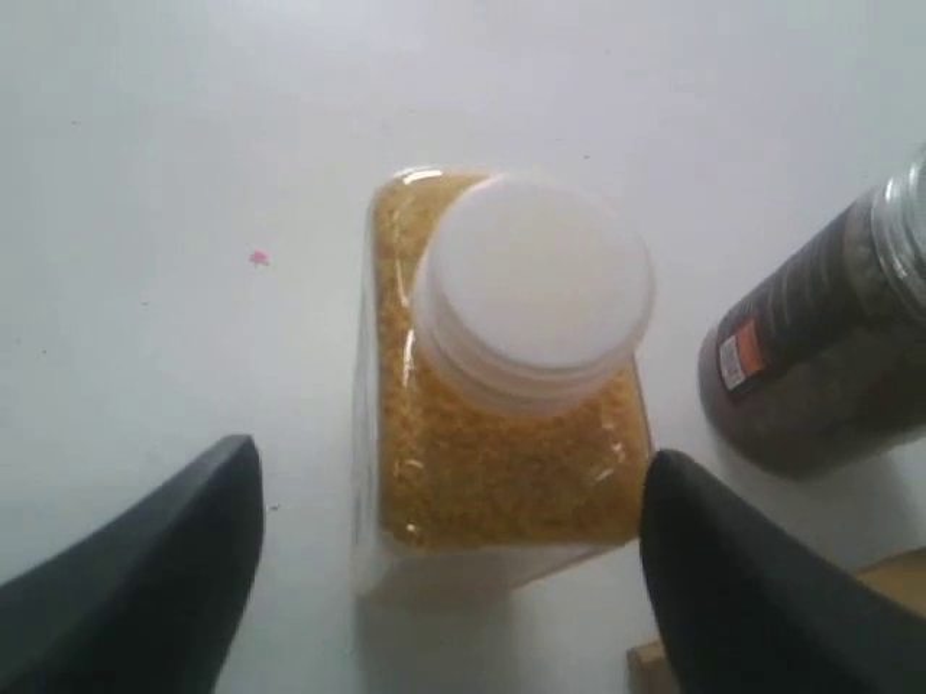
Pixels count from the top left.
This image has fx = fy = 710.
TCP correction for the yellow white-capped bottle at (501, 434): right 0.8 cm and up 0.8 cm
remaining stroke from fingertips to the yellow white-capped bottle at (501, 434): 0.9 cm
